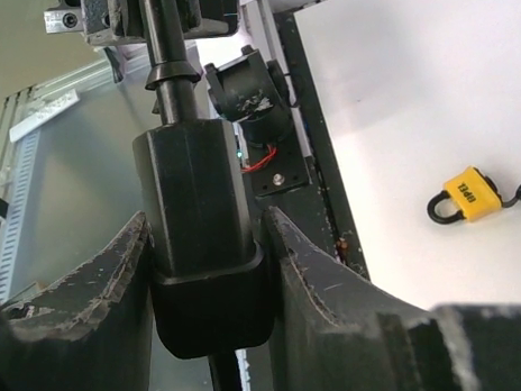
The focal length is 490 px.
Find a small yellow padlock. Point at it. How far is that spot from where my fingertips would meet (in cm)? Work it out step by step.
Where the fingertips would meet: at (210, 215), depth ~ 14.9 cm
Small yellow padlock: at (472, 190), depth ~ 47.7 cm
Forward = object depth - fingertip depth = 47.7 - 14.9 = 32.8 cm
Right of the fingertips ~ 25.8 cm
Down from the fingertips ~ 1.5 cm
Straight-line distance = sqrt(forward**2 + right**2 + down**2) = sqrt(32.8**2 + 25.8**2 + 1.5**2) = 41.8 cm
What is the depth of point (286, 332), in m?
0.097
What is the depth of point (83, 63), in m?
1.006
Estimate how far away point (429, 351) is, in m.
0.039
